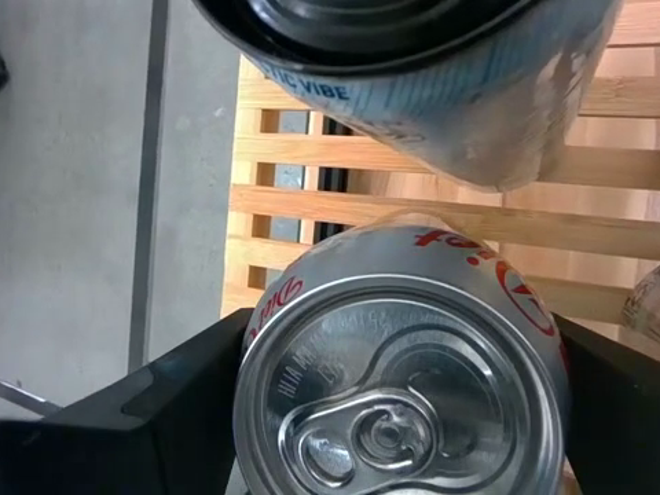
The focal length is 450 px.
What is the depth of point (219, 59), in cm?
138.0
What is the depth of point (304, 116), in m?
0.218
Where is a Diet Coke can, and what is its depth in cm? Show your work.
Position in the image: (402, 387)
Opposite edges: (243, 359), (562, 357)
Apparent span = sqrt((562 - 243)^2 + (359 - 357)^2) = 319 px
True span: about 5.6 cm
Depth = focal length * true span / apparent span = 450 * 5.6 / 319 = 7.9 cm
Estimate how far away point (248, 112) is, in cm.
22.7
